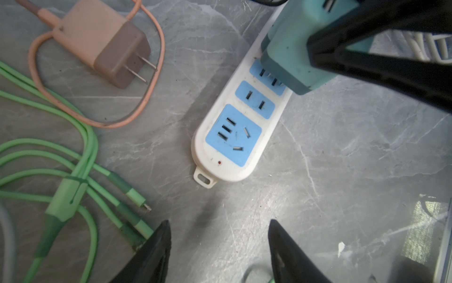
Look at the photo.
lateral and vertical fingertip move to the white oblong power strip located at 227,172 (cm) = 0.4 right and 1.7 up
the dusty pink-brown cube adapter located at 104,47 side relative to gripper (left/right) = left
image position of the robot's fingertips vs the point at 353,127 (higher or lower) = lower
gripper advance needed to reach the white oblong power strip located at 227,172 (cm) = 2.7
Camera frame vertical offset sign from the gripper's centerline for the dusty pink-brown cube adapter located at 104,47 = up
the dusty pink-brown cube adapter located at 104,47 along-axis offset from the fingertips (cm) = 6.0
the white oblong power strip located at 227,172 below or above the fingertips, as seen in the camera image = above
